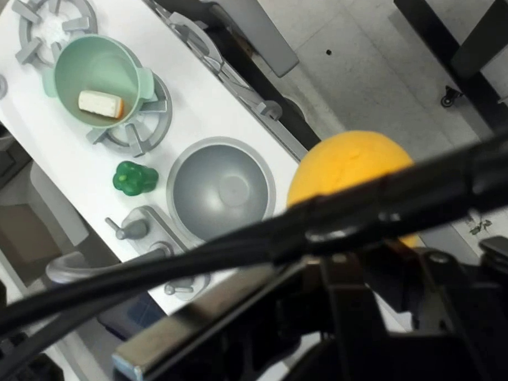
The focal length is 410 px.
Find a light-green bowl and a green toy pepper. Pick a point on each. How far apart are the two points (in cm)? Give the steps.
Light-green bowl: at (96, 65), depth ≈ 54.4 cm
Green toy pepper: at (136, 178), depth ≈ 54.4 cm
Difference across the image ≈ 16.0 cm
Depth difference = 54.4 − 54.4 = 0.0 cm
Distance = √(difference across the image² + depth difference²) = √(16.0² + 0.0²) = 16.0 cm
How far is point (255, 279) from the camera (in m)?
0.115
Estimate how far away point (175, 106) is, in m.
0.581
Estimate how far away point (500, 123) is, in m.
1.249
